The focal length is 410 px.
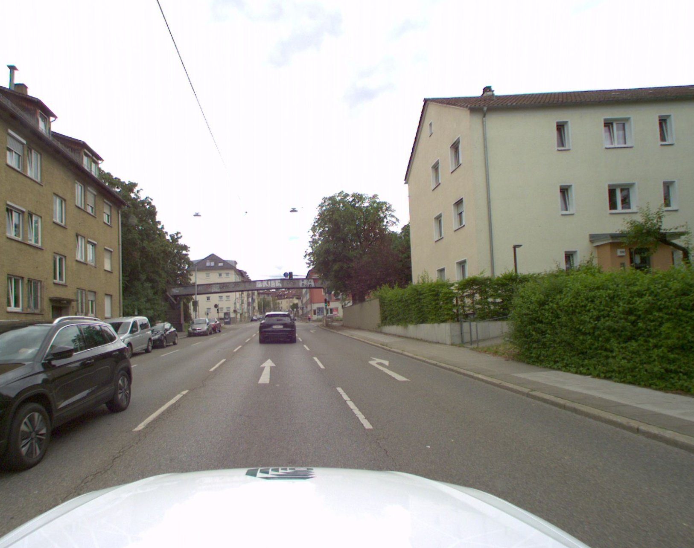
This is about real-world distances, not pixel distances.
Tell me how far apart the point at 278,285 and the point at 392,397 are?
155 ft

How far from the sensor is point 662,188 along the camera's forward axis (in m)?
21.3

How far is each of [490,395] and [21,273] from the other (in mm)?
17309

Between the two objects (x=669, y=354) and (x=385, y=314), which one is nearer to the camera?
(x=669, y=354)

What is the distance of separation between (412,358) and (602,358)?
5.82 meters

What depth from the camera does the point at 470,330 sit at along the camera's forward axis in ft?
54.8

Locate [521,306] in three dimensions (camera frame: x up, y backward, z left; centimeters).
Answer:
(-85, -1121, -419)

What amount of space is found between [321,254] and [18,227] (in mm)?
25685

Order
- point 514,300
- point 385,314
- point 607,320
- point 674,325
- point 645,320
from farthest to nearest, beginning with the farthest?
point 385,314 → point 514,300 → point 607,320 → point 645,320 → point 674,325

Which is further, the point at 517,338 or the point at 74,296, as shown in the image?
the point at 74,296

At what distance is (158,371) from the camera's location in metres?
11.2

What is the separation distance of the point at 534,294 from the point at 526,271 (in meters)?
9.76

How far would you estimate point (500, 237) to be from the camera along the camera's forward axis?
65.5ft

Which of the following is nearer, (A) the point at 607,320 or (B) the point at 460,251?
(A) the point at 607,320

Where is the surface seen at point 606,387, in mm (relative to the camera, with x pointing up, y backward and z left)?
(-1944, -7838, -4313)

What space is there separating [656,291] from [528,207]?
13270mm

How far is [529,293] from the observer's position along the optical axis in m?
11.1

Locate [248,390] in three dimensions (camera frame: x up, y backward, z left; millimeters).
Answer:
(-2311, -7960, 2009)

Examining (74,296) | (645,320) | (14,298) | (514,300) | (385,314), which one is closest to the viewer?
(645,320)

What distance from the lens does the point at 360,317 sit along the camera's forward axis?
34.4 meters

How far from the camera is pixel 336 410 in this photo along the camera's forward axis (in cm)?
652

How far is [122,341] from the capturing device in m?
6.74

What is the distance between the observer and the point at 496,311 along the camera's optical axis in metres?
17.2
